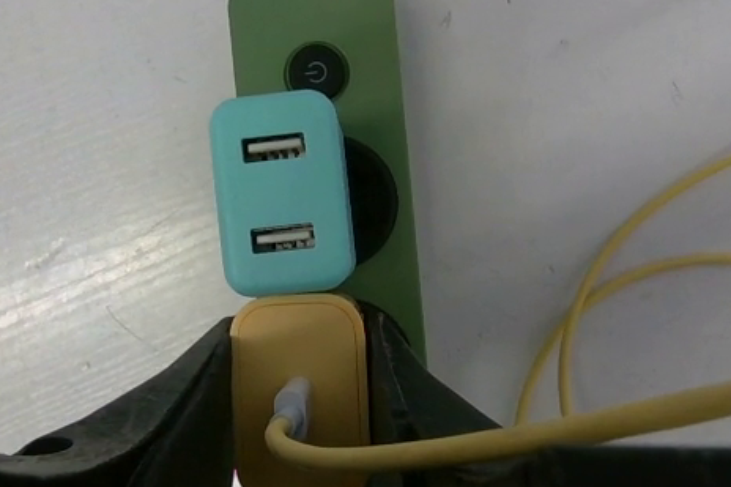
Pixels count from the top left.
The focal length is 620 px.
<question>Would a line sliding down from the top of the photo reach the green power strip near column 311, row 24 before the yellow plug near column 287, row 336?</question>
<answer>Yes</answer>
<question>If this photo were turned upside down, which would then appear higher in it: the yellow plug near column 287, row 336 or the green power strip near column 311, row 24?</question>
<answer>The yellow plug</answer>
